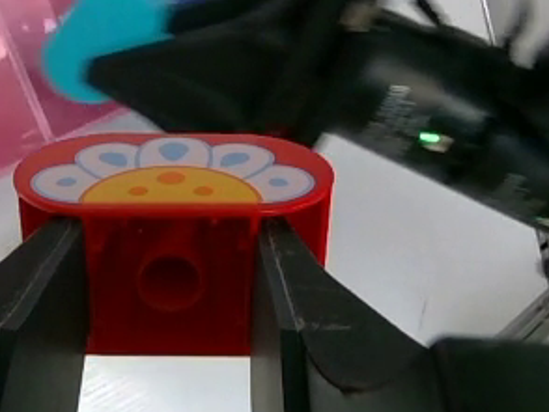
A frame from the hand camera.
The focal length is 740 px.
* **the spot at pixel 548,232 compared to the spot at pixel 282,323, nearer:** The spot at pixel 282,323.
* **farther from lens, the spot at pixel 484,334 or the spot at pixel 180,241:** The spot at pixel 484,334.
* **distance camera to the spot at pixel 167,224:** 13 centimeters.
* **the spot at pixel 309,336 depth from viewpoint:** 8 centimeters.
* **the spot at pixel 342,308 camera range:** 10 centimeters.
